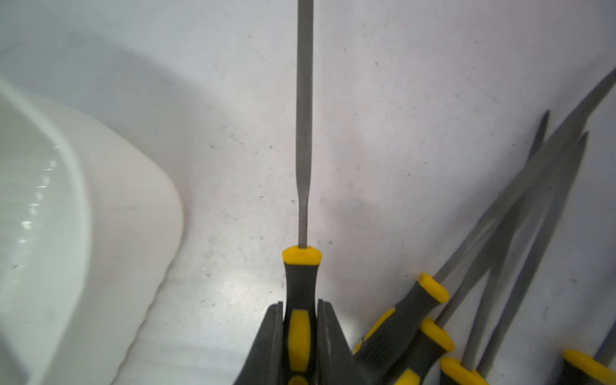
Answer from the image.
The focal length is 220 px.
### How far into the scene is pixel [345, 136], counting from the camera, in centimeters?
Its depth is about 12.8 cm.

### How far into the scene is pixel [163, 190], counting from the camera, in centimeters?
Its depth is about 13.2 cm.

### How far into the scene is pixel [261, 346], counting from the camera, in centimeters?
Its depth is about 6.2 cm.

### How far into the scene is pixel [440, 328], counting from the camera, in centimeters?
Its depth is about 11.0 cm.

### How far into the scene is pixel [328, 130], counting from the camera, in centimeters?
Its depth is about 13.0 cm.

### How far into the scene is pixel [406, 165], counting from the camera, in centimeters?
Its depth is about 11.9 cm.

